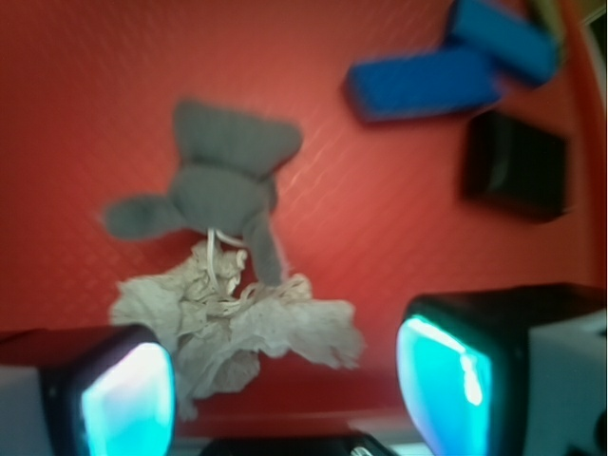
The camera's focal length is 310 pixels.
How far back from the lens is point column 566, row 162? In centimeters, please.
14.3 centimeters
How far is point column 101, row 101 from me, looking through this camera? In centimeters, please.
14.9 centimeters
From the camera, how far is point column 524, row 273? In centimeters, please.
15.6 centimeters
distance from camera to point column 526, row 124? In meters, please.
0.142 meters
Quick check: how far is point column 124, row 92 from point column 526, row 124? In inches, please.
7.7 inches
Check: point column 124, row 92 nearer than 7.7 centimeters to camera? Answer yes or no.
no
